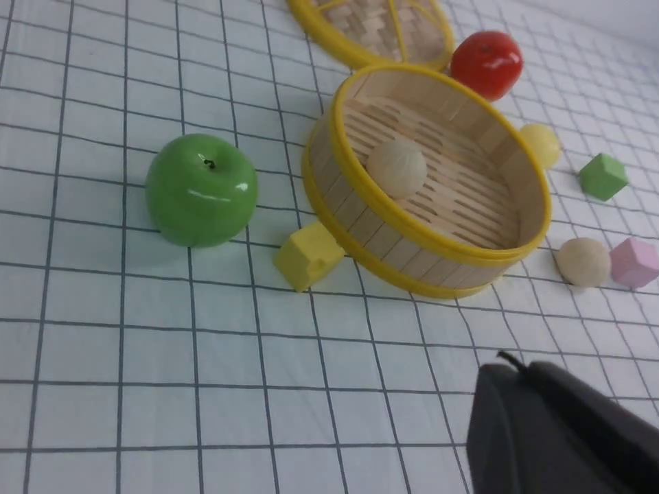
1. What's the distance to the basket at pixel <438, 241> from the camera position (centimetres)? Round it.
Roughly 47 cm.
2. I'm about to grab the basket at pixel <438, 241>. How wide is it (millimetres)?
It measures about 202 mm.
